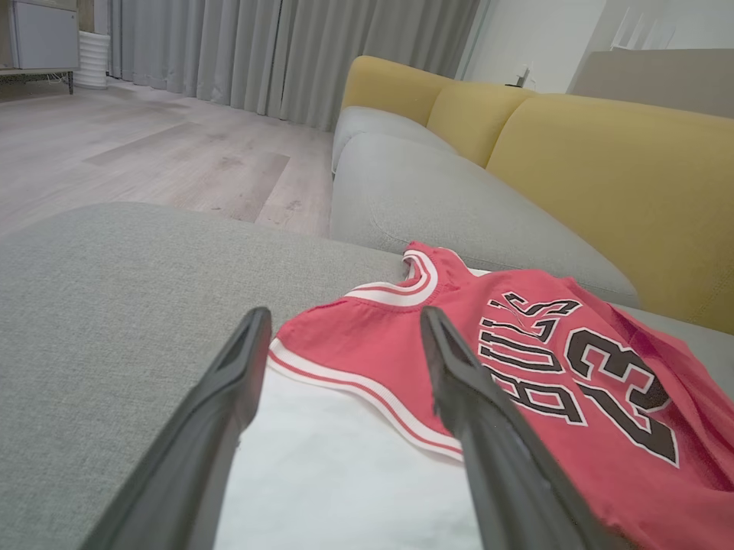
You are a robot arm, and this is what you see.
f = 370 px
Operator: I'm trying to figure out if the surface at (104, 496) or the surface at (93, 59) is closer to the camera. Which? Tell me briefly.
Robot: Should be the surface at (104, 496).
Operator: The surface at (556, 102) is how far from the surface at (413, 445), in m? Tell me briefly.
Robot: About 1.454 m apart.
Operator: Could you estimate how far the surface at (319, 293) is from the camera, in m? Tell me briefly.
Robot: About 0.312 m.
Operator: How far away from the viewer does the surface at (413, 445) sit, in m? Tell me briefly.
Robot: Roughly 0.194 m.
